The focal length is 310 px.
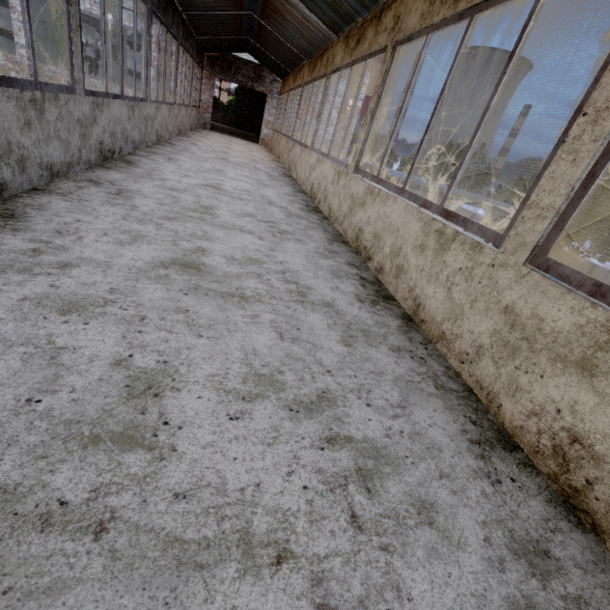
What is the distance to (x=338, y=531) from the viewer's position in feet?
3.46

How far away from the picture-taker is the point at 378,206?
11.7 feet

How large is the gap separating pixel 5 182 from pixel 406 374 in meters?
3.51

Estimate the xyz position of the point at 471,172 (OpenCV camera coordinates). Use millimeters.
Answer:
(17536, -13968, 32391)

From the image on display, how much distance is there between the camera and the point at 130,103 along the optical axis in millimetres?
5234

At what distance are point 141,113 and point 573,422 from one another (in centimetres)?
751

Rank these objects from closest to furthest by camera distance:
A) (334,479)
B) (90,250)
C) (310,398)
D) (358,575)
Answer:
(358,575)
(334,479)
(310,398)
(90,250)

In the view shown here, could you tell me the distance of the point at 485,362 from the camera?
6.33 ft

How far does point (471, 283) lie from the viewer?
2.12 meters

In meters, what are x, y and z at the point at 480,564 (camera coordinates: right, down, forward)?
(0.61, 0.91, 1.08)

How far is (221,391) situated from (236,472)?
395 millimetres

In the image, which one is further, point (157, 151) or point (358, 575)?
point (157, 151)

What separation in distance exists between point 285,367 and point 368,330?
33.2 inches

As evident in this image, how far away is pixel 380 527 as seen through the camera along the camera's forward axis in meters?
1.10

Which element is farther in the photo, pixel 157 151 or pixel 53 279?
pixel 157 151

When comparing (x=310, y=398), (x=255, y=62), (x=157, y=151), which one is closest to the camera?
(x=310, y=398)

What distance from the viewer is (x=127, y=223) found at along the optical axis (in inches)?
111

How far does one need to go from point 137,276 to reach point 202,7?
922 centimetres

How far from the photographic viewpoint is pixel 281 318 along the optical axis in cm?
212

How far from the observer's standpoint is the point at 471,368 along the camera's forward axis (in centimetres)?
202

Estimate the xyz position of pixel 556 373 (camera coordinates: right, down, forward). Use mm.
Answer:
(1251, 338, 1533)

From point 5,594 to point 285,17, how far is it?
9614mm

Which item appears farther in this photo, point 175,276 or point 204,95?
point 204,95
